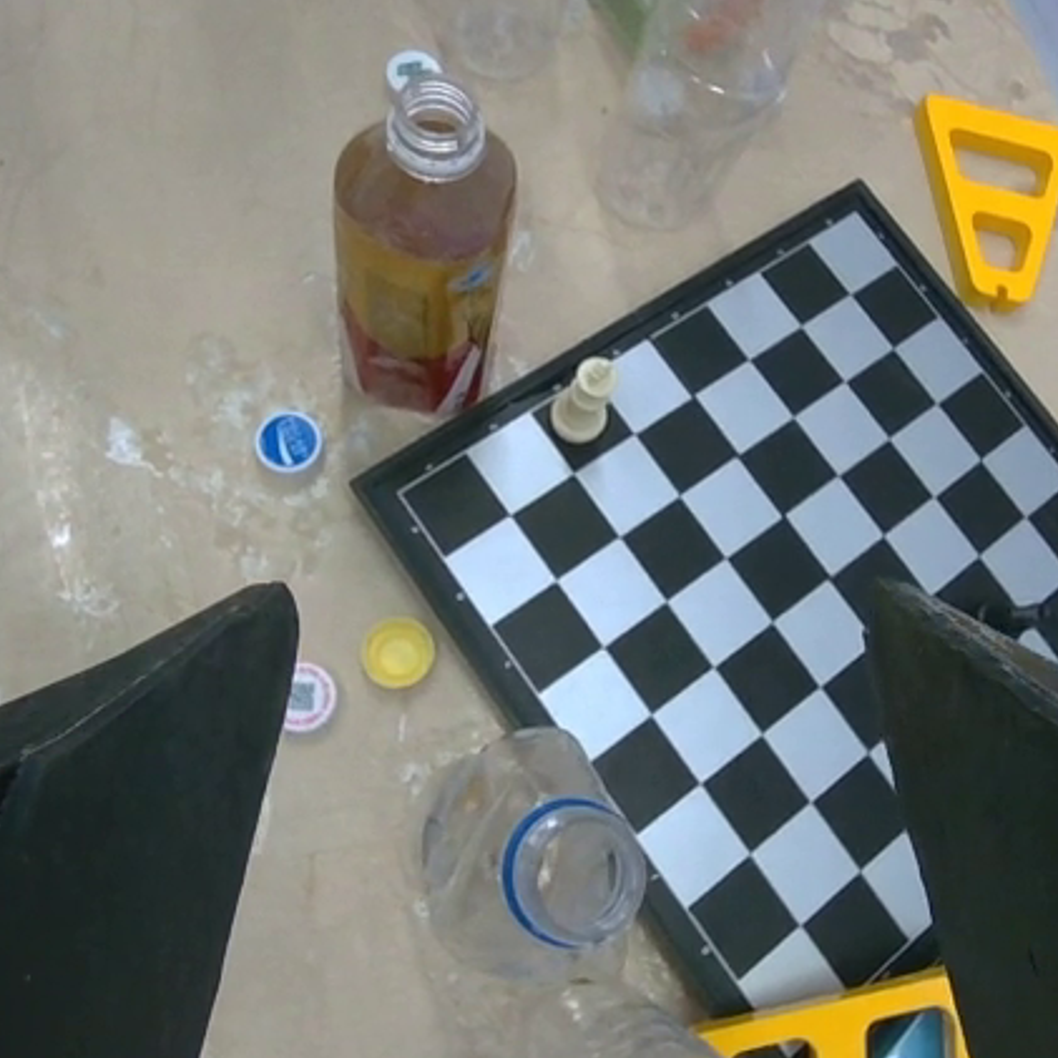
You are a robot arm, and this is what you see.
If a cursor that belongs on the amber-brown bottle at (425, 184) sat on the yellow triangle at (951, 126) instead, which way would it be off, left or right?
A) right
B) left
A)
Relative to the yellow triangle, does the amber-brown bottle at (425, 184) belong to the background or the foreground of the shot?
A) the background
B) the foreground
B)
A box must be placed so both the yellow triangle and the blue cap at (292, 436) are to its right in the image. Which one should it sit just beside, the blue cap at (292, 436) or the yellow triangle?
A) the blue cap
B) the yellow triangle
A)
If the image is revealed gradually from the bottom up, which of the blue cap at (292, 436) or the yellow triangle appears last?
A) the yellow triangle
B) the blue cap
A)
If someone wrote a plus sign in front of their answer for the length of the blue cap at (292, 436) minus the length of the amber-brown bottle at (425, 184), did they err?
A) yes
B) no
A)
